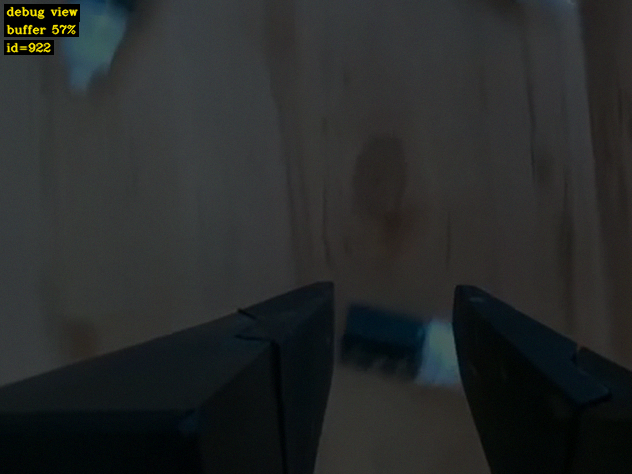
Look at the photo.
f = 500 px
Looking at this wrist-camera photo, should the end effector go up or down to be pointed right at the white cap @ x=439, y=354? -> down
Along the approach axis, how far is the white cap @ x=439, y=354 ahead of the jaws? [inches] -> 1.3
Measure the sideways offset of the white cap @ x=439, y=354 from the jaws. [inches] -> right 0.6
